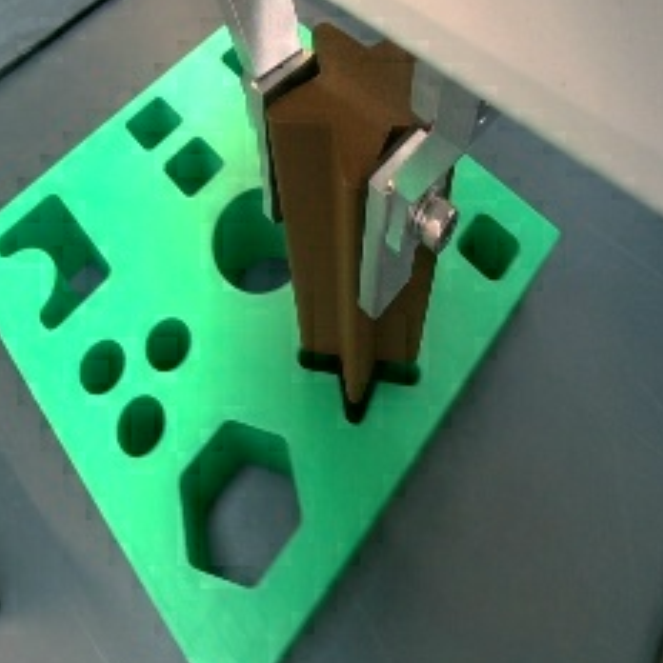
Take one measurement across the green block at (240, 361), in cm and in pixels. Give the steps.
True span ≈ 24.0 cm
Opposite edges: (8, 206), (405, 471)
Span in the image = √((405 - 8)² + (471 - 206)²) = 477 px
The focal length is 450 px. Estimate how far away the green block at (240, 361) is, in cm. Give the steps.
Depth = focal length × true span / span in the image = 450 × 24.0 / 477 = 22.6 cm
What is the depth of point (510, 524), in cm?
22.8
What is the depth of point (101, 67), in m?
0.367
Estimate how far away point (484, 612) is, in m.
0.214
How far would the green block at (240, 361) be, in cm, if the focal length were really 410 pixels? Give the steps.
Depth = focal length × true span / span in the image = 410 × 24.0 / 477 = 20.6 cm
